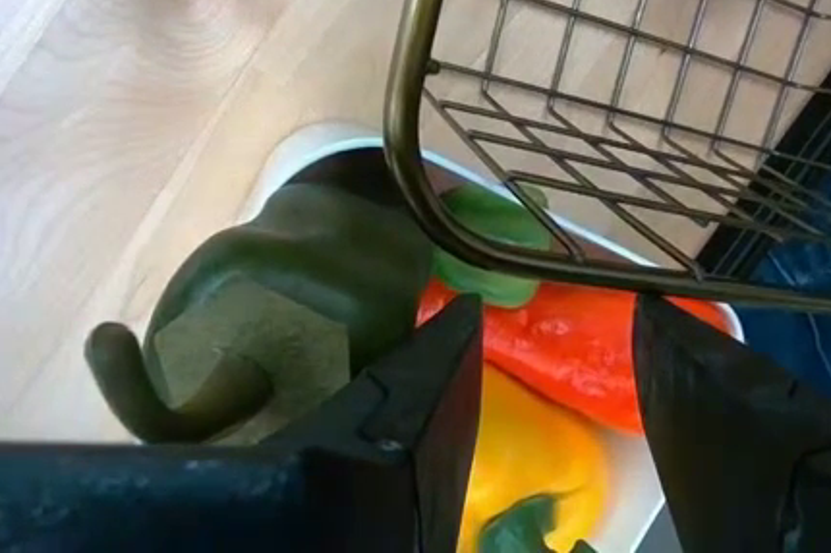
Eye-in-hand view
Starting from the current fingertip position, how should the arm move in the gripper frame to reach the yellow bell pepper, in cm? Roughly is fine. Leave out the unit. Positive means right and up and forward.
+1, -7, +4

